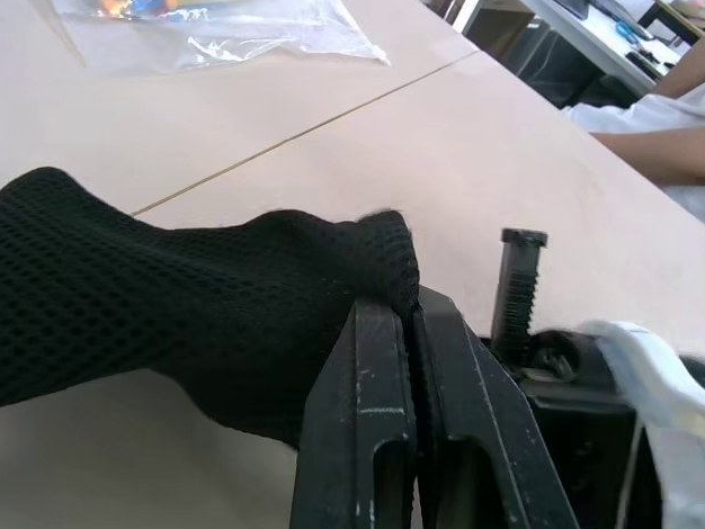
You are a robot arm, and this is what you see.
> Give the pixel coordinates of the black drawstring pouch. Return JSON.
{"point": [164, 311]}
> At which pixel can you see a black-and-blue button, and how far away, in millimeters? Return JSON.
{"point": null, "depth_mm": null}
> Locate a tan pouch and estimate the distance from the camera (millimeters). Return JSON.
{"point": null, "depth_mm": null}
